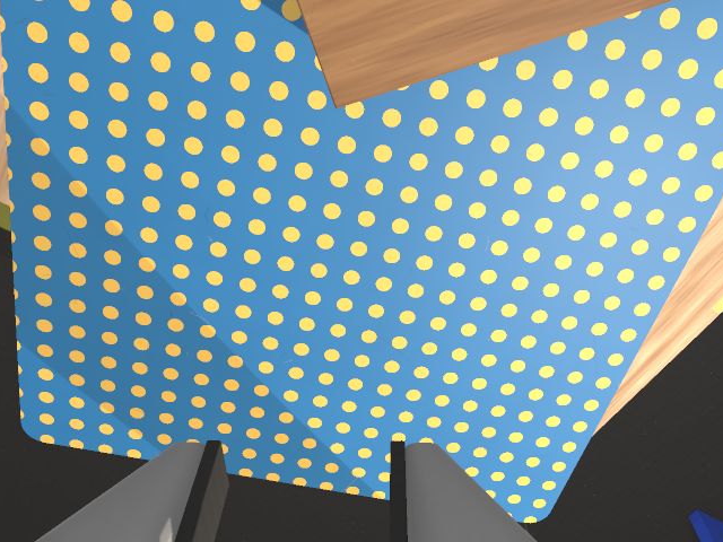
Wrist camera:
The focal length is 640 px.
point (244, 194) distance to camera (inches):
11.6
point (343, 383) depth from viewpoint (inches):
13.8
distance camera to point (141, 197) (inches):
11.7
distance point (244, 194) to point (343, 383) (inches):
4.7
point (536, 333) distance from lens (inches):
13.0
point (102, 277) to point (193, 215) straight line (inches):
2.4
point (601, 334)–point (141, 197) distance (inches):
9.4
